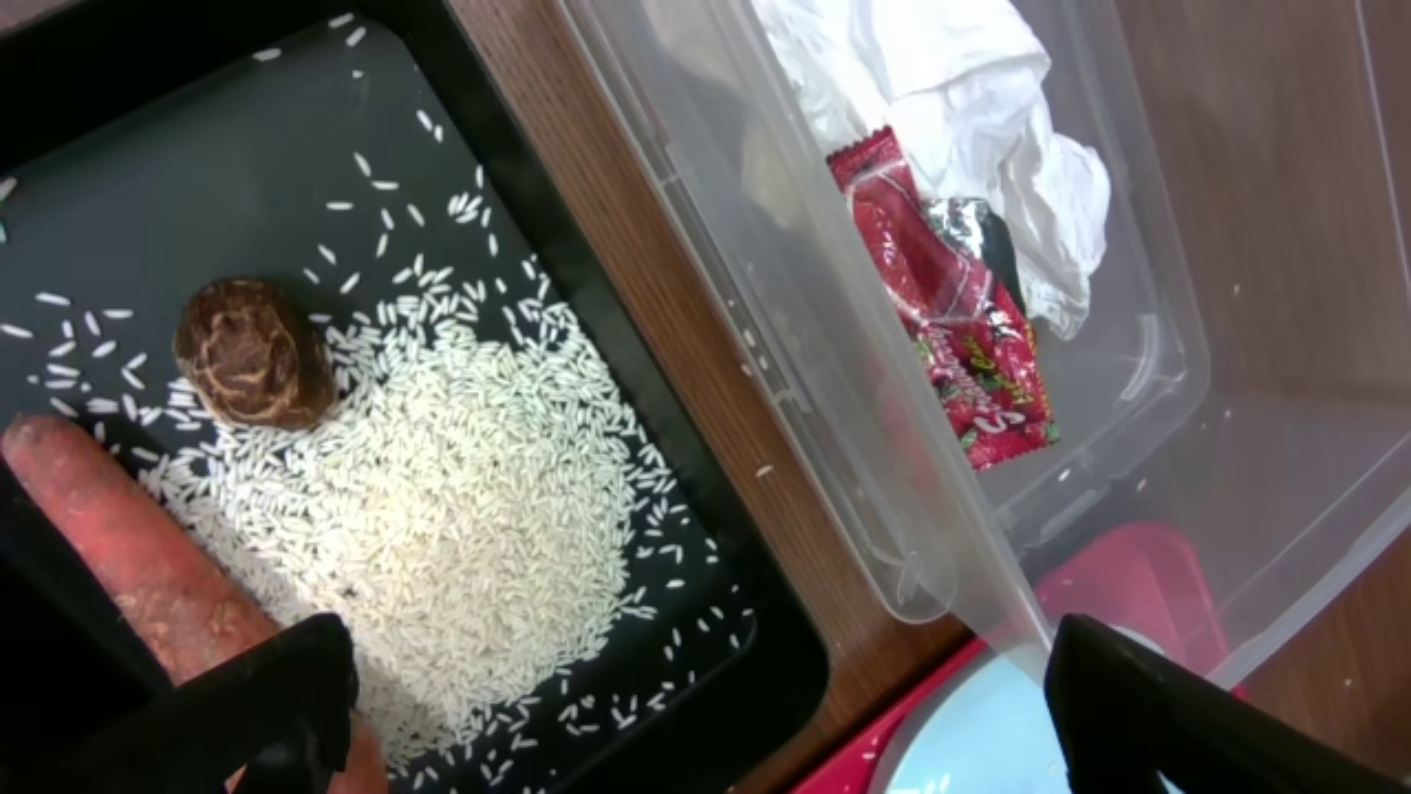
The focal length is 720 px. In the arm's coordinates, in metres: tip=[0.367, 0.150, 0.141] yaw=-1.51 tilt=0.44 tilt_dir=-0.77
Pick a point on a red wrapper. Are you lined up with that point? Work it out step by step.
Red wrapper: at (960, 331)
Where the gripper would land: (553, 429)
Error right in the picture ≈ 0.130 m
Error up in the picture ≈ 0.032 m
Picture right, in the arm's axes = (cos(yaw), sin(yaw)) = (cos(-1.51), sin(-1.51)) = (0.061, -0.998)
Picture up, in the arm's axes = (-sin(yaw), cos(yaw)) = (0.998, 0.061)
Move = error right · picture right + error up · picture up = 0.130 · (0.061, -0.998) + 0.032 · (0.998, 0.061) = (0.040, -0.128) m
Goal = tip + move = (0.367, 0.150) + (0.040, -0.128) = (0.407, 0.022) m
Distance to move = √(0.040² + (-0.128)²) = 0.134 m
Lined up (within 0.02 m)? 0.134 ≥ 0.02, so no
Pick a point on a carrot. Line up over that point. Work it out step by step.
Carrot: at (133, 596)
Where the gripper would land: (553, 429)
Error right in the picture ≈ -0.114 m
Error up in the picture ≈ -0.036 m
Picture right, in the arm's axes = (cos(yaw), sin(yaw)) = (cos(-1.51), sin(-1.51)) = (0.061, -0.998)
Picture up, in the arm's axes = (-sin(yaw), cos(yaw)) = (0.998, 0.061)
Move = error right · picture right + error up · picture up = -0.114 · (0.061, -0.998) + (-0.036) · (0.998, 0.061) = (-0.043, 0.112) m
Goal = tip + move = (0.367, 0.150) + (-0.043, 0.112) = (0.324, 0.262) m
Distance to move = √((-0.043)² + 0.112²) = 0.120 m
Lined up to begin with (within 0.02 m)? 0.120 ≥ 0.02, so no
